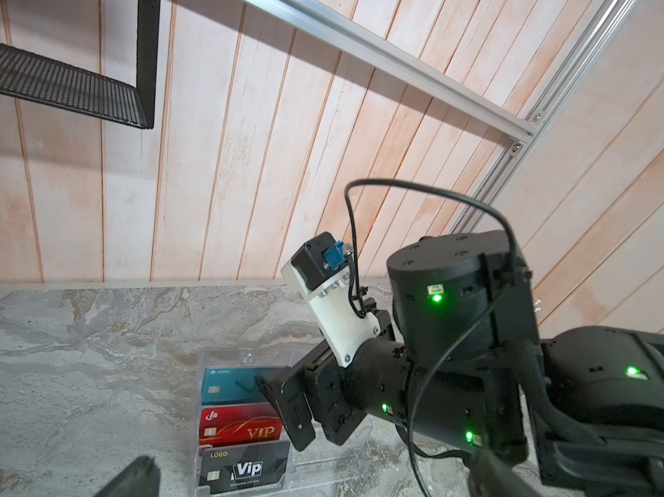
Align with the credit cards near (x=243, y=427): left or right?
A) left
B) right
A)
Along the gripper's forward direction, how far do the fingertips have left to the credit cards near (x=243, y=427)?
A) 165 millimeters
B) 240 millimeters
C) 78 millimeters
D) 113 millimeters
A)
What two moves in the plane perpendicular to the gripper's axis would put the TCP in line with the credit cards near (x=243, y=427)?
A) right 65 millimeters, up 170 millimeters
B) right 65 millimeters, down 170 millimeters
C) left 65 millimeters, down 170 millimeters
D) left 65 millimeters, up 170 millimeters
C)
